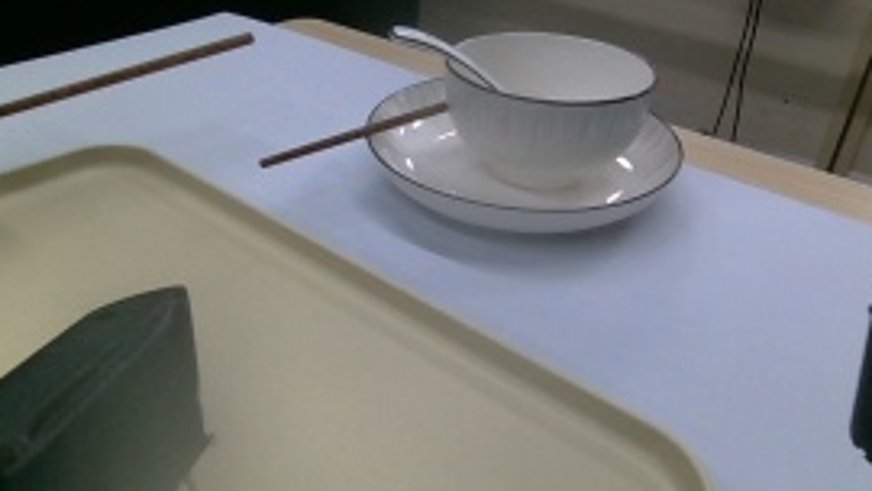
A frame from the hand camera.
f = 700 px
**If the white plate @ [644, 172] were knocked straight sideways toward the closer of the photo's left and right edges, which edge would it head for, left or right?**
Right

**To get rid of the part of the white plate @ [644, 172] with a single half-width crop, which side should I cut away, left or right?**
Right

